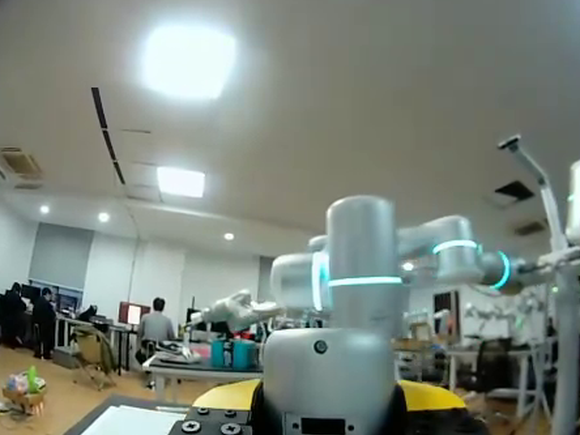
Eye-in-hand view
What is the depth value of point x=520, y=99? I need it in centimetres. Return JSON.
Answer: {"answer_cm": 145.9}
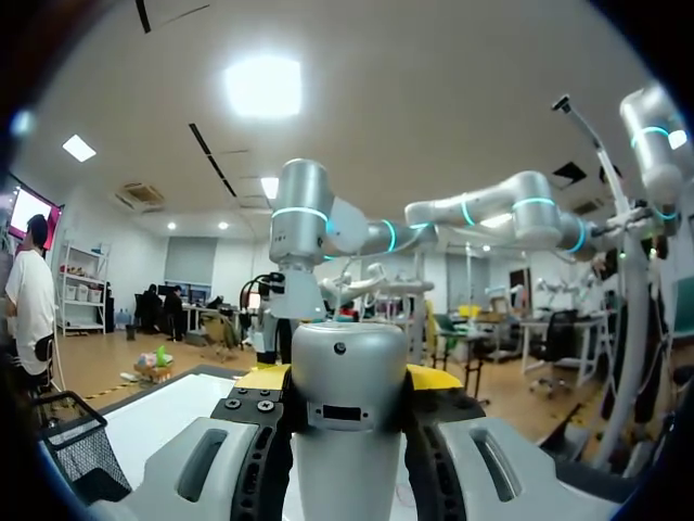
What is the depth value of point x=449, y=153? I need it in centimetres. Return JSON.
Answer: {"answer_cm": 219.7}
